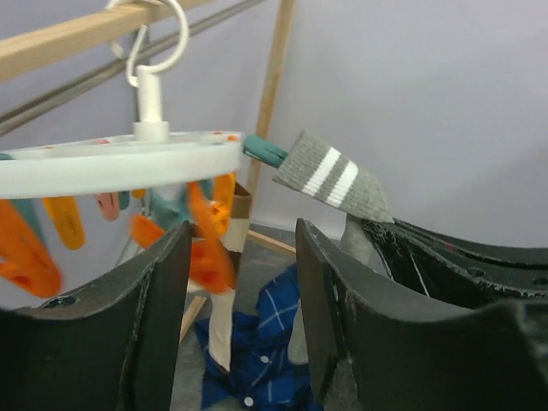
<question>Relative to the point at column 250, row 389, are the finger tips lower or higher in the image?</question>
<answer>Higher.</answer>
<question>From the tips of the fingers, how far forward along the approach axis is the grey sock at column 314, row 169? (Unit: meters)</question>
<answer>0.110 meters.</answer>
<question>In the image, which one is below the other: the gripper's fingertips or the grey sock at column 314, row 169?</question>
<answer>The gripper's fingertips.</answer>
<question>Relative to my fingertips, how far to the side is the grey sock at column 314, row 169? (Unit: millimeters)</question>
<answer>53 millimeters right.</answer>
